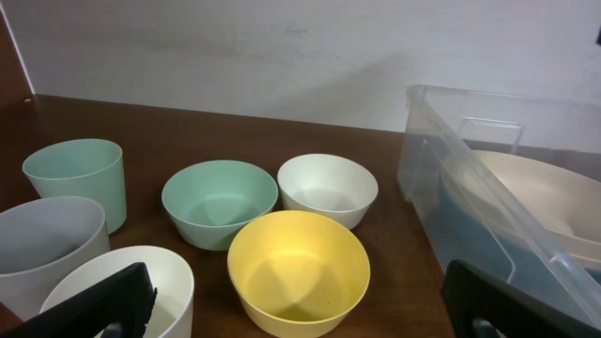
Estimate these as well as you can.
The mint cup at 73,168 lies to the gripper's left.
From the end effector fingertips to the white cup at 53,228 it is 24 cm.
The distance from the fingertips to the yellow bowl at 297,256 is 22 cm.
From the viewpoint of this photo, the mint cup at 73,168 is 31 cm away.
